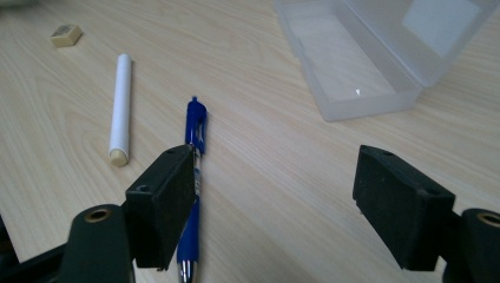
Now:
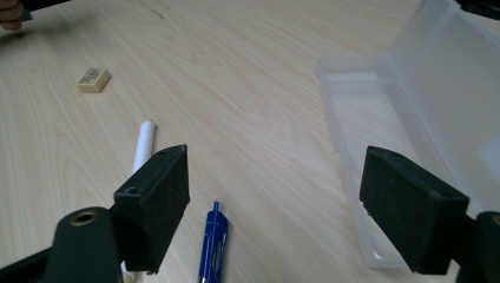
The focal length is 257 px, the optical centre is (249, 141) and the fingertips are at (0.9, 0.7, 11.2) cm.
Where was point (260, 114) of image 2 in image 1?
[226, 42]
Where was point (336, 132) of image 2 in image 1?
[295, 45]
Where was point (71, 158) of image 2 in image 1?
[54, 93]
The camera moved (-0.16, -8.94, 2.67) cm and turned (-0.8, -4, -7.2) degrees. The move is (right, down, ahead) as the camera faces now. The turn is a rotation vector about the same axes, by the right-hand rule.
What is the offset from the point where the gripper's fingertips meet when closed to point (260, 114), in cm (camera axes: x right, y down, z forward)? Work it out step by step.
Same point in image 1: (226, 42)
Lens distortion: small
With the camera's turn undone = (226, 42) rotated by (0.8, 4, 7.2) degrees = (257, 37)
Disparity in y = 37 − 114 = -77 px
Pixels from centre = 37 − 141 = -104 px
Depth = (focal length × move down − pixels from centre × move ahead) / disparity = (257 × (-8.94) − (-104) × 2.67) / (-77) = (-2297.58 − (-277.68)) / (-77) = -2019.9 / (-77) = 26.2 cm
Right of the camera = (x − centre x) × depth / focal length = (260 − 249) × 26.2 / 257 = 1.1 cm
Down from the camera = (y − centre y) × depth / focal length = (114 − 141) × 26.2 / 257 = -2.8 cm
From the fingertips = (right, down, depth) − fingertips = (1.1, -2.8, 26.2) − (0.9, 0.7, 11.2) = (0.2, -3.5, 15.0) cm
Between the fingers? no
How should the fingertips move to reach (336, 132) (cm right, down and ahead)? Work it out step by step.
Same point in image 1: (295, 45)
Lens distortion: small
With the camera's turn undone = (295, 45) rotated by (0.8, 4, 7.2) degrees = (326, 47)
Disparity in y = 47 − 132 = -85 px
Pixels from centre = 47 − 141 = -94 px
Depth = (focal length × move down − pixels from centre × move ahead) / disparity = (257 × (-8.94) − (-94) × 2.67) / (-85) = (-2297.58 − (-250.98)) / (-85) = -2046.6 / (-85) = 24.1 cm
Right of the camera = (x − centre x) × depth / focal length = (336 − 249) × 24.1 / 257 = 8.2 cm
Down from the camera = (y − centre y) × depth / focal length = (132 − 141) × 24.1 / 257 = -0.8 cm
From the fingertips = (right, down, depth) − fingertips = (8.2, -0.8, 24.1) − (0.9, 0.7, 11.2) = (7.3, -1.5, 12.9) cm
Between the fingers? no
